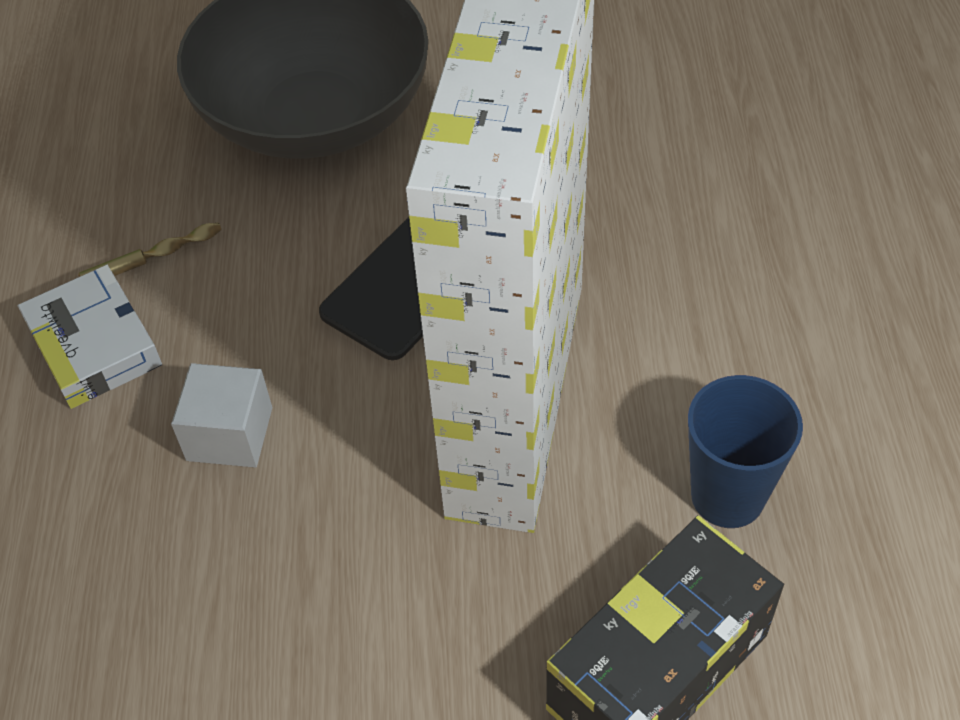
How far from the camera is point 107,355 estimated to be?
0.922m

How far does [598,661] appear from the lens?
72.7 centimetres

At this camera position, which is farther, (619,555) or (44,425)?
(44,425)

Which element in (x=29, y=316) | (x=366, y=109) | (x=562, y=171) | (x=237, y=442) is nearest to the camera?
(x=562, y=171)

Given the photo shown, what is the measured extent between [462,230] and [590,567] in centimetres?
29.9

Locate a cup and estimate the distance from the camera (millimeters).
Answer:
(739, 437), 854 millimeters

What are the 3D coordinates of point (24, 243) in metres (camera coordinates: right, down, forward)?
(-0.352, -0.090, 1.020)

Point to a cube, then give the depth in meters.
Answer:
(222, 415), 0.861 meters

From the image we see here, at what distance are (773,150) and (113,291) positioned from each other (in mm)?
520

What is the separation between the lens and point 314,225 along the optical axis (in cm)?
102.1

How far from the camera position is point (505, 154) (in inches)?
24.41

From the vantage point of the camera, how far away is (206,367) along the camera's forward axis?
2.899ft

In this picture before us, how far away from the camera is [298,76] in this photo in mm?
1114

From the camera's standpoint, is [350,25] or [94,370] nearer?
[94,370]

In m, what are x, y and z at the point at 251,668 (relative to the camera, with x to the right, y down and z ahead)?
(-0.140, 0.189, 0.809)

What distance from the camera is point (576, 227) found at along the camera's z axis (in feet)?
2.811

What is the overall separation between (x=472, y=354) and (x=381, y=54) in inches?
18.87

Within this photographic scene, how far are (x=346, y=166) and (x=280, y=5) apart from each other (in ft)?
0.553

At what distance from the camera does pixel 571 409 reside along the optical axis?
2.994ft
